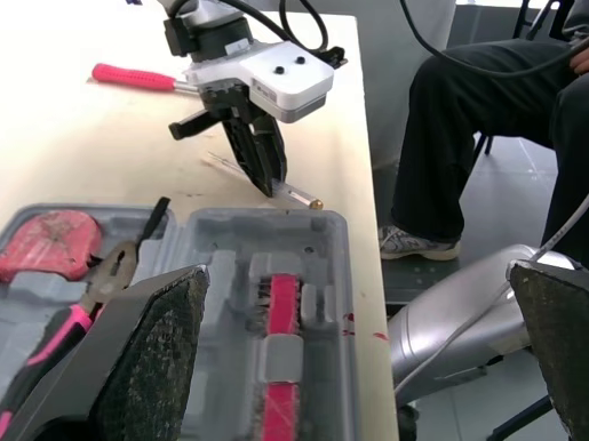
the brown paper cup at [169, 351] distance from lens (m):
No brown paper cup in this image
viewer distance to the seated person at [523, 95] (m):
0.875
